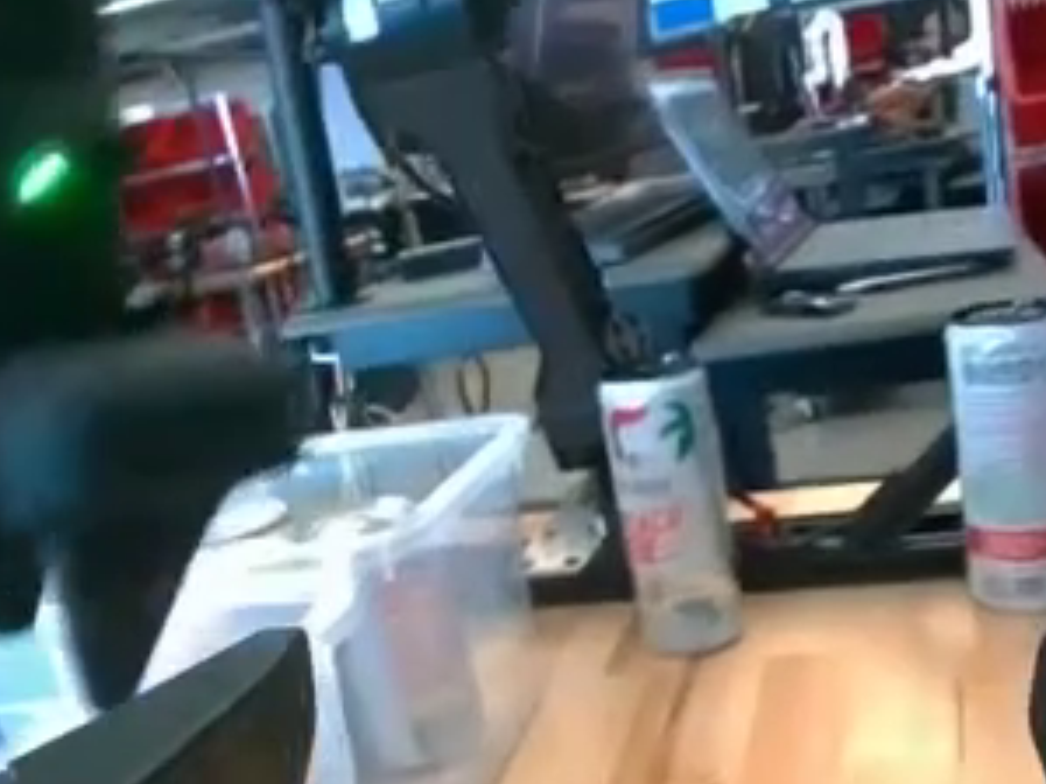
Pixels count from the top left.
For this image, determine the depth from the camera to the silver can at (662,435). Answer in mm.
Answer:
585 millimetres
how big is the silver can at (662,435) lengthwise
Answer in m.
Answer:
0.151 metres
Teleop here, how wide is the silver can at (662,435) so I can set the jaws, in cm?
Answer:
5.8 centimetres
